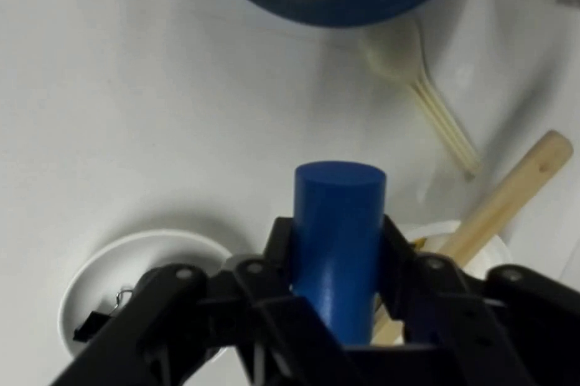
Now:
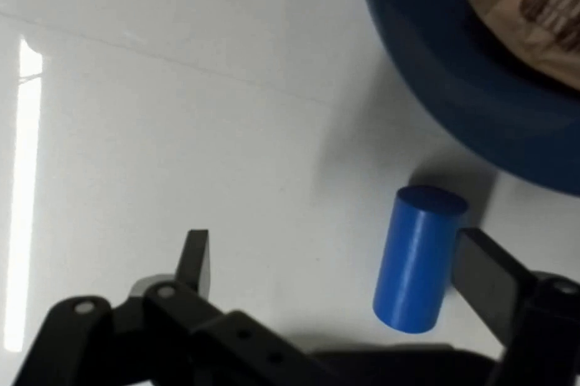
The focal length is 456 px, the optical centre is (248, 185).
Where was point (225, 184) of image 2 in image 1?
[56, 85]
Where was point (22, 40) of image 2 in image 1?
out of view
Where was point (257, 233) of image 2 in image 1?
[95, 129]
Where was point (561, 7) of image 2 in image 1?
out of view
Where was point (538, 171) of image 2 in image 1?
[289, 12]
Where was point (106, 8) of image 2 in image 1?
out of view
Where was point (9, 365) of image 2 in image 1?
out of view
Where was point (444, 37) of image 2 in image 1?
out of view
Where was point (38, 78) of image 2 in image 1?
out of view
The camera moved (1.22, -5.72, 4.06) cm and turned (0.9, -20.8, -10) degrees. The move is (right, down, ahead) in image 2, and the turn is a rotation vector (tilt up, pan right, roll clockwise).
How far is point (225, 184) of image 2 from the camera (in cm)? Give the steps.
Match in image 1: (56, 85)
Lens distortion: small
Without the rotation = (56, 85) rotated by (-0.9, 20.8, 10) degrees = (249, 84)
Shift in y = 84 − 184 = -100 px
Pixels from centre = 84 − 185 = -101 px
Depth = (focal length × move down − pixels from centre × move ahead) ÷ shift = (456 × (-5.72) − (-101) × 4.06) ÷ (-100) = (-2608.32 − (-410.06)) ÷ (-100) = -2198.26 ÷ (-100) = 22.0 cm
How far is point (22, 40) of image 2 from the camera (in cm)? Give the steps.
Match in image 1: out of view, so can't triangulate
Estimated depth ≈ 20.1 cm
